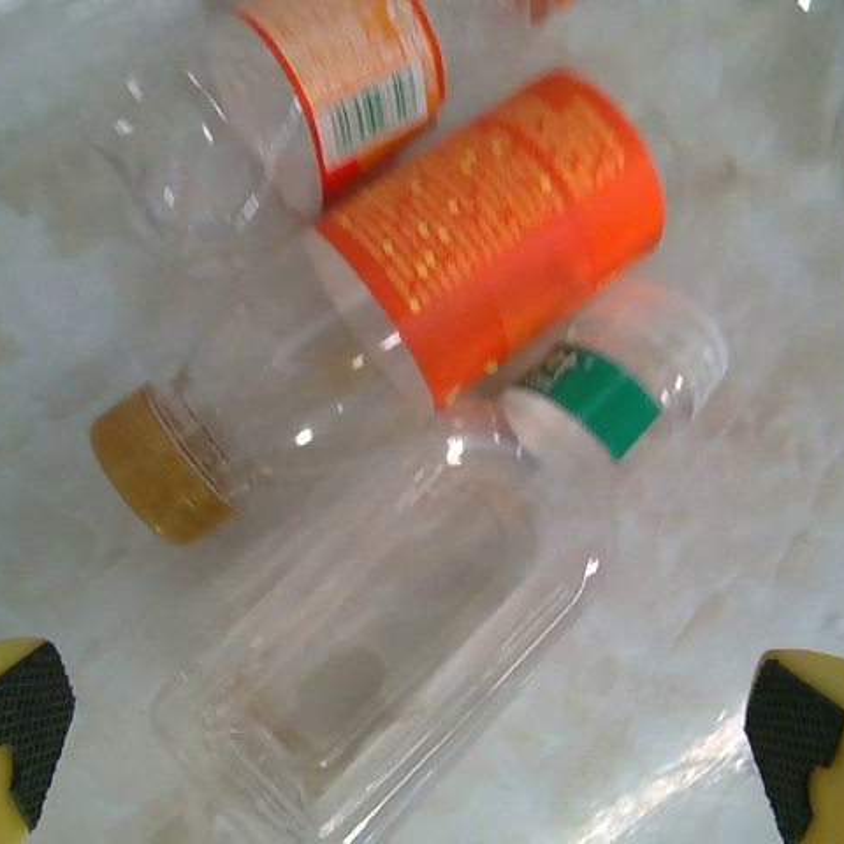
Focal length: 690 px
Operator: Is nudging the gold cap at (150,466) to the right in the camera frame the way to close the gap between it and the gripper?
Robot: Yes.
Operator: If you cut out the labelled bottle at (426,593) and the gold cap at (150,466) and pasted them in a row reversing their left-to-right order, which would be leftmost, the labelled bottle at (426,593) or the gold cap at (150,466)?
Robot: The labelled bottle.
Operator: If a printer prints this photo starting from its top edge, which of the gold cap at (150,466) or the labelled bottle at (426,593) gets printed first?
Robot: The gold cap.
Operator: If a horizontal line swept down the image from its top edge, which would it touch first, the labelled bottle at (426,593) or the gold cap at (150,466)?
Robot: The gold cap.
